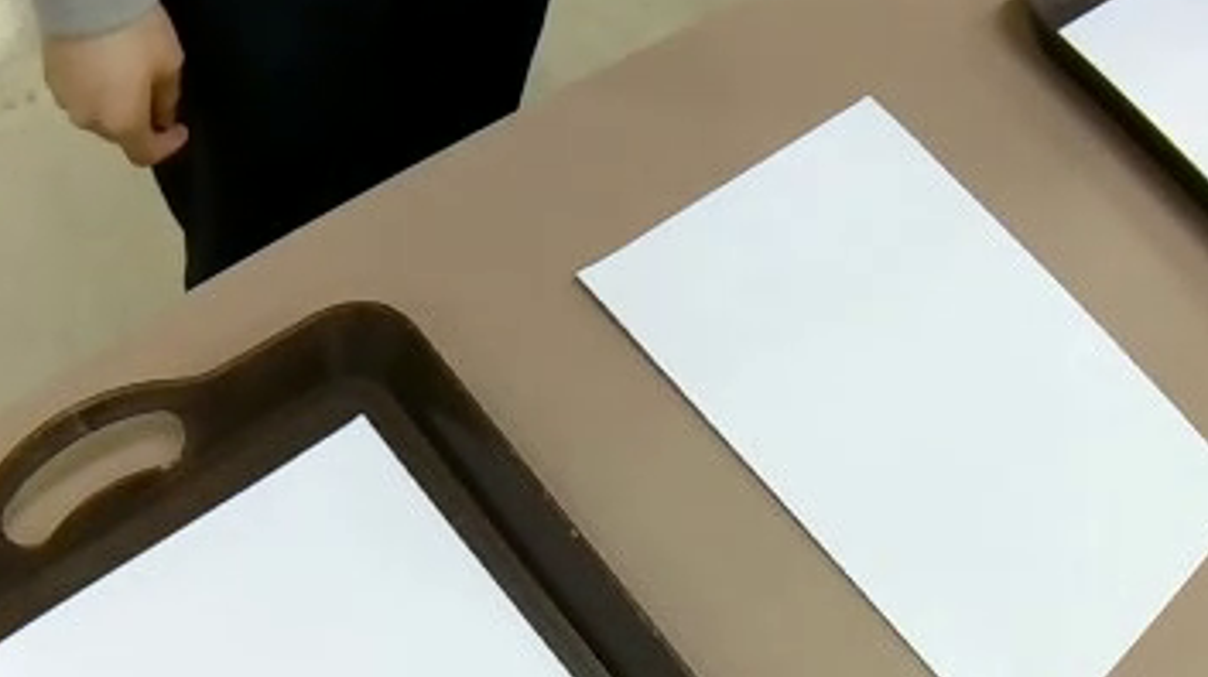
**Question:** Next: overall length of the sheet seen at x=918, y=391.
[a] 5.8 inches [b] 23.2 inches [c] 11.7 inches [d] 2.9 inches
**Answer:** c

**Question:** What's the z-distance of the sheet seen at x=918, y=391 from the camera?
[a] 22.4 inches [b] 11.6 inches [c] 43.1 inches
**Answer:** a

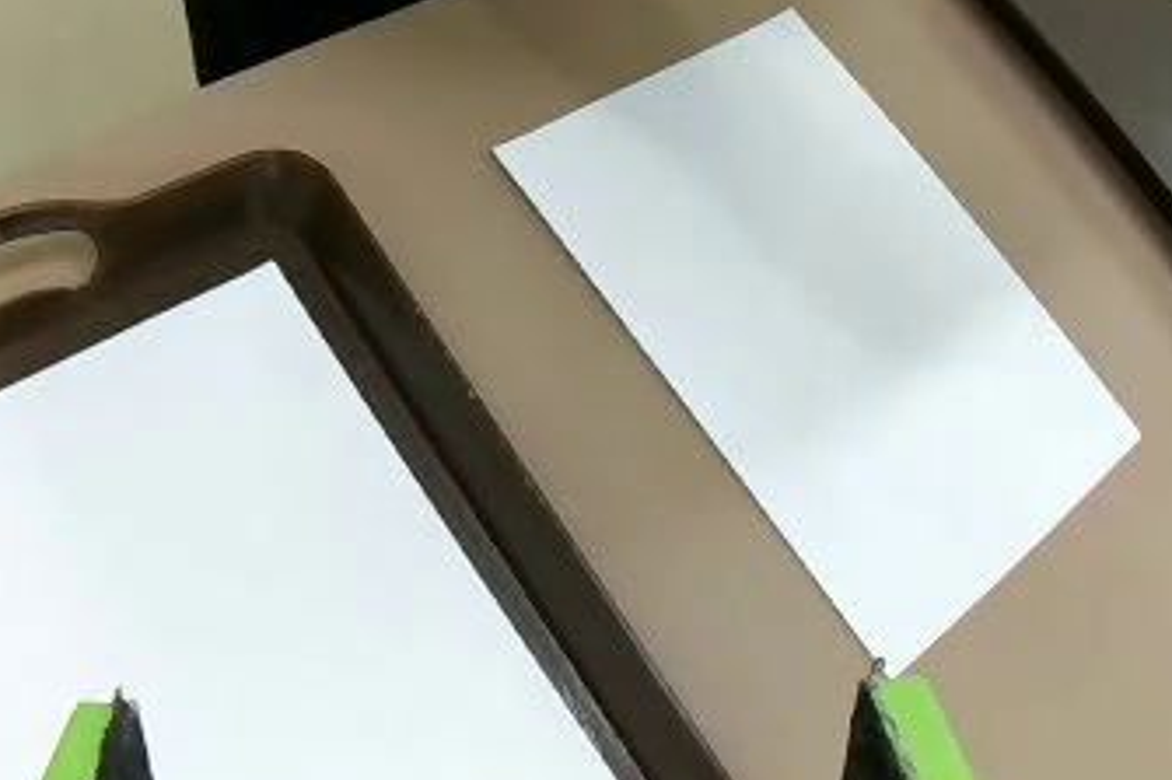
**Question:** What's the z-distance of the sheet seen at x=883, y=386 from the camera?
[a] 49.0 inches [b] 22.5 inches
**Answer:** b

